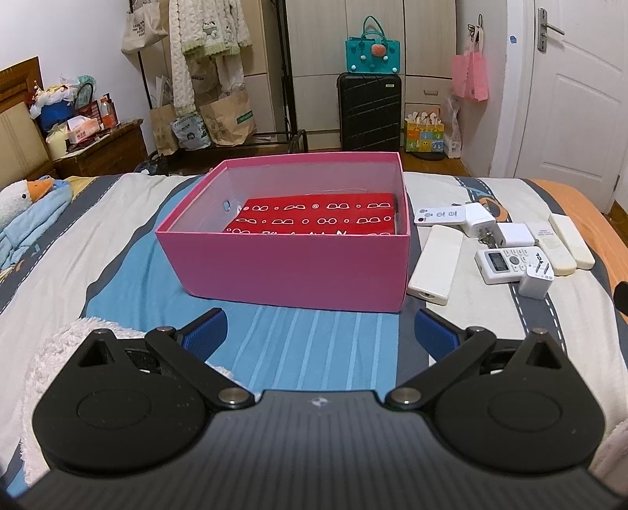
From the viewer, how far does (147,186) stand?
0.69 metres

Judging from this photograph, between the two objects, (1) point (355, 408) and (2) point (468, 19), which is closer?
(1) point (355, 408)

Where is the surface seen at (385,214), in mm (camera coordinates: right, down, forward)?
(97, -41, 407)

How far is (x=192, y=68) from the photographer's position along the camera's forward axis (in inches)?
57.52

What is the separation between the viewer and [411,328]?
296 mm

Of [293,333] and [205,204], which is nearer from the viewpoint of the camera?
[293,333]

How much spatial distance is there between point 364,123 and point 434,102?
0.52 meters

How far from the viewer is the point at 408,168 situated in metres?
1.58

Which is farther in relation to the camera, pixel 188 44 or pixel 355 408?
pixel 188 44

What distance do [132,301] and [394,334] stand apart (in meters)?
0.36

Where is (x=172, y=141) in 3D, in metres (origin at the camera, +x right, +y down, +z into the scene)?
(-0.875, -0.620, 1.571)

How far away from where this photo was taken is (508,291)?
0.32 metres

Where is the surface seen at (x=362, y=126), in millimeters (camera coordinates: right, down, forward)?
(256, -654, 1539)

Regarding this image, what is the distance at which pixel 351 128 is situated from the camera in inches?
61.20

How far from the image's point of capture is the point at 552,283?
30.9 cm

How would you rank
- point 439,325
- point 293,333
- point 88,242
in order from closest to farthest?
point 439,325 < point 293,333 < point 88,242

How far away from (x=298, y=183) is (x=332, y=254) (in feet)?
0.72

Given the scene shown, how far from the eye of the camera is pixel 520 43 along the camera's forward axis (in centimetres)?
80.8

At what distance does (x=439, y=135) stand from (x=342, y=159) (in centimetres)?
149.2

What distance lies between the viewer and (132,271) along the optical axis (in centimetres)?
42.5

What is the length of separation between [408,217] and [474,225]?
0.19 metres

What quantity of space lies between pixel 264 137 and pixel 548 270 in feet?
5.95

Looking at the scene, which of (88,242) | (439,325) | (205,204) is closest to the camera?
(439,325)
